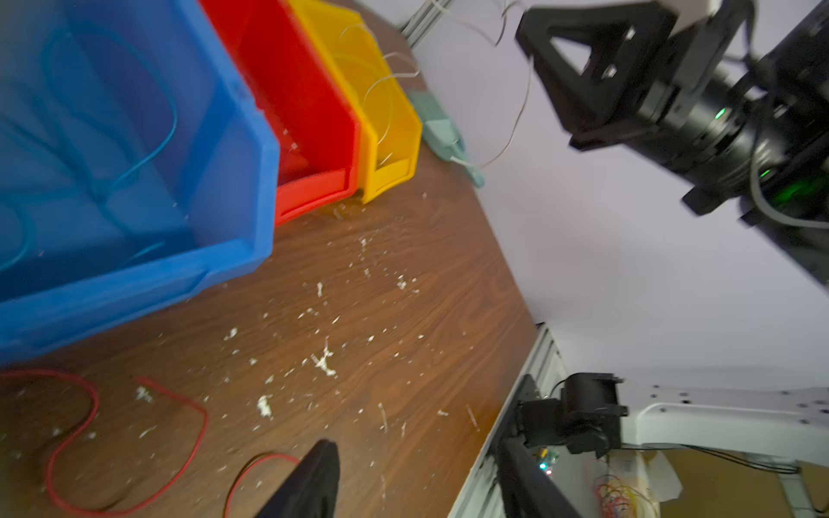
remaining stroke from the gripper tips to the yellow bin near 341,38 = 38cm
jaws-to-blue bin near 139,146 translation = 20cm to the left / 8cm up / 16cm forward
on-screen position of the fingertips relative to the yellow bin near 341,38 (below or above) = below
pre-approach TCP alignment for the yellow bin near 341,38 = 9cm to the left / 18cm up
